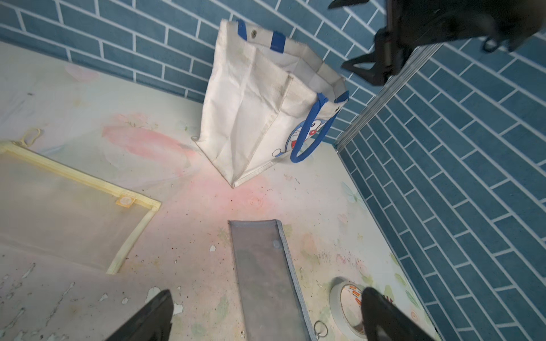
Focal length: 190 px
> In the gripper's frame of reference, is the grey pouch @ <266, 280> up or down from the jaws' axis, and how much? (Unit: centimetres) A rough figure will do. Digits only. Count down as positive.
21
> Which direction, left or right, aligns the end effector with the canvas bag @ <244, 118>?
left
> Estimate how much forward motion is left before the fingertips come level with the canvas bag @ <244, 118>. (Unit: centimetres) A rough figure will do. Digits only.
31
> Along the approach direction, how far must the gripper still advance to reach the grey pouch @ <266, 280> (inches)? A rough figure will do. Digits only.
7
